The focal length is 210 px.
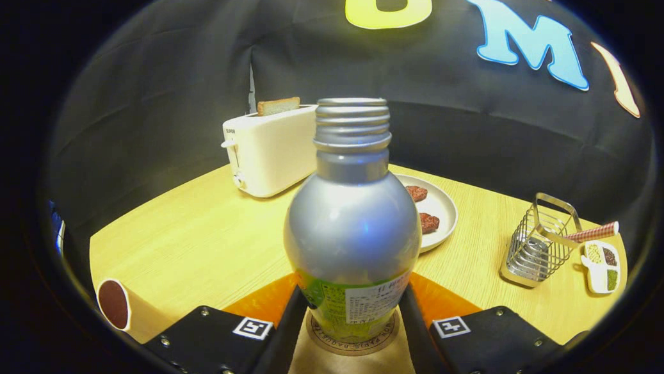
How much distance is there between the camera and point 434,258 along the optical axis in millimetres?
218

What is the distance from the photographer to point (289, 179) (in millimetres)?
424

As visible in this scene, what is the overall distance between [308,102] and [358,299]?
29.45 inches

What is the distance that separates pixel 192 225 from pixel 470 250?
0.466 meters

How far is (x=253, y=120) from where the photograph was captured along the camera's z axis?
0.334m

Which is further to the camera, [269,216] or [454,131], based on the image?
[454,131]

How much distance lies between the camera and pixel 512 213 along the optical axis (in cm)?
25.8

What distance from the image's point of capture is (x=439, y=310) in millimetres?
77

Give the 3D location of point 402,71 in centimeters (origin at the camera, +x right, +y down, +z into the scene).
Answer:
(17.3, -34.8, 44.6)

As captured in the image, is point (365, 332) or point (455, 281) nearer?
point (365, 332)

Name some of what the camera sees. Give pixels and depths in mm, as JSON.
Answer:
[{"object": "bottle", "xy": [353, 227], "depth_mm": 69}, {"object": "round coaster", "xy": [351, 348], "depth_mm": 124}, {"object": "wooden table", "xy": [194, 240], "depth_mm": 295}]

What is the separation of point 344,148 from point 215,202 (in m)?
0.429

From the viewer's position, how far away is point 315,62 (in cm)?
60.5

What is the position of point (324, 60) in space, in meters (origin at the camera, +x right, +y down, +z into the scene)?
(-0.036, -0.480, 0.577)

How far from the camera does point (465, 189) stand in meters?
0.344

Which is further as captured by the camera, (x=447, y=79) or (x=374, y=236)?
(x=447, y=79)

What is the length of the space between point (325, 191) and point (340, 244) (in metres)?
0.023

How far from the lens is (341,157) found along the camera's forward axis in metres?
0.071
